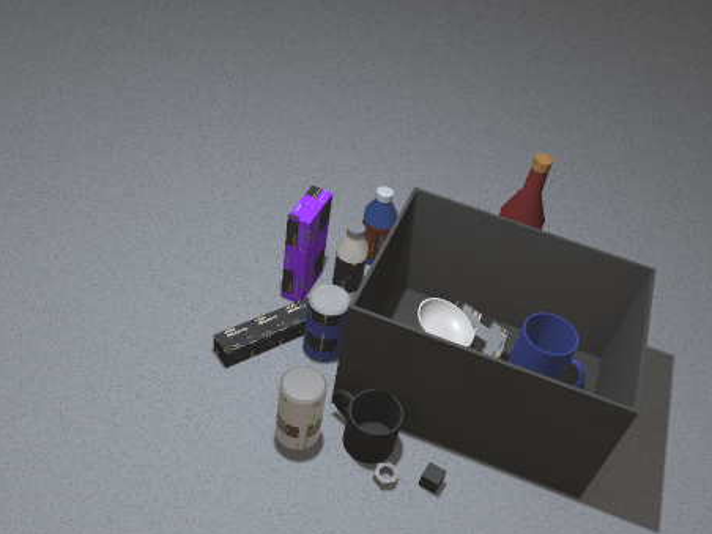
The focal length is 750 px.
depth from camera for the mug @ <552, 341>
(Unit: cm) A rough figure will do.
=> Approximately 122 centimetres.
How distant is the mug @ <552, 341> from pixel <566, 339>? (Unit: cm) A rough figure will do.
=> Around 3 centimetres, point to point.
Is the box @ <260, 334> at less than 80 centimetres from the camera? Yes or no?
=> No
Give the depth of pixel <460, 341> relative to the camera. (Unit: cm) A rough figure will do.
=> About 115 centimetres from the camera.
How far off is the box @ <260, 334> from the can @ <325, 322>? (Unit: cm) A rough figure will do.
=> It's about 12 centimetres.
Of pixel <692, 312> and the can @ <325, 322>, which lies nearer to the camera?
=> Closer: the can @ <325, 322>
